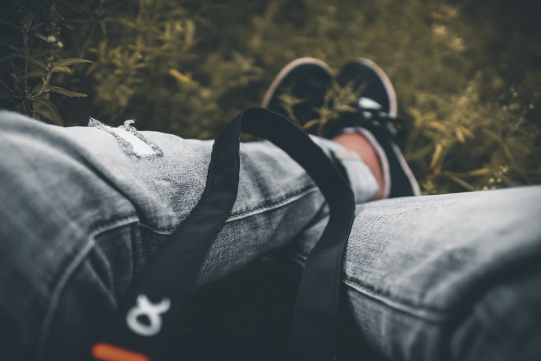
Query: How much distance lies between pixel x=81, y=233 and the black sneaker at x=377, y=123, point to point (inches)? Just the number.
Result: 19.3
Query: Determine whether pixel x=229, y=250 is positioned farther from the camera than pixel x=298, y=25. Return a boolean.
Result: false
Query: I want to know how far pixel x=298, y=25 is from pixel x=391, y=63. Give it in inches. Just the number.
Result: 7.7
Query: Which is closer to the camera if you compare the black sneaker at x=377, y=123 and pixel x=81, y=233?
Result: pixel x=81, y=233
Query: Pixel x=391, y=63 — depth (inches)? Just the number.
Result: 27.5
